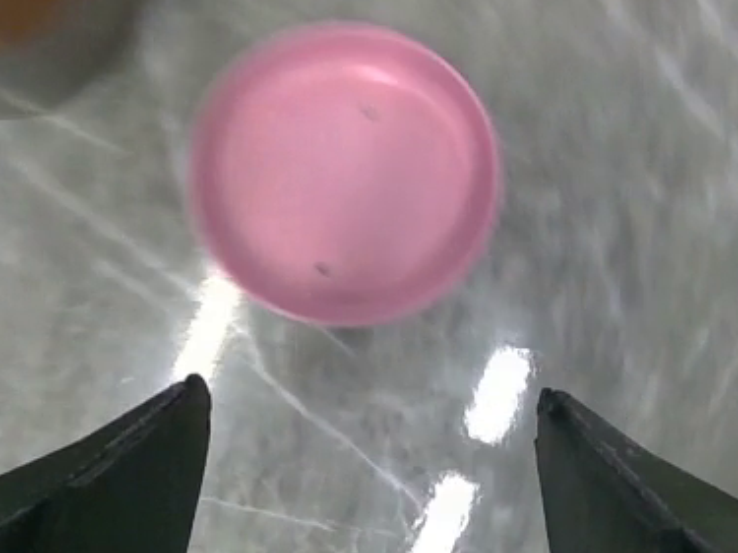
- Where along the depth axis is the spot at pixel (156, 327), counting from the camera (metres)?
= 0.311
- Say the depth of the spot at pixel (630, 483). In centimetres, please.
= 9.4
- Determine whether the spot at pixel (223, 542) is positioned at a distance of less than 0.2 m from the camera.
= no
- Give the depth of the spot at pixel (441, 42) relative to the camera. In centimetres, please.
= 31.0
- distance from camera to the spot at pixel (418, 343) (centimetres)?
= 31.3
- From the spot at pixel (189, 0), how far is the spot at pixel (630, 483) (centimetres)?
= 27.1
